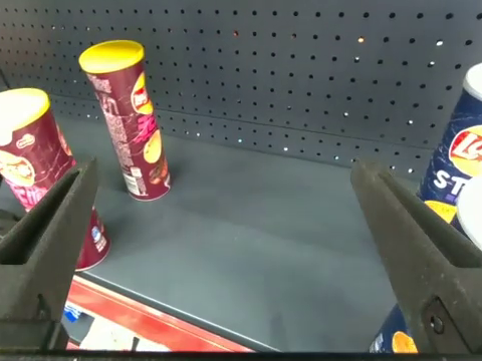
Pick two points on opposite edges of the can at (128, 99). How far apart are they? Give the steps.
Physical span ≈ 20.8 cm
Endpoints: (106, 42), (164, 193)
Span in pixels = √((164 − 106)² + (193 − 42)²) = 162 px
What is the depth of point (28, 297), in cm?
6.9
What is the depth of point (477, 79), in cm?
23.8
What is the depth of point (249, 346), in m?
0.308
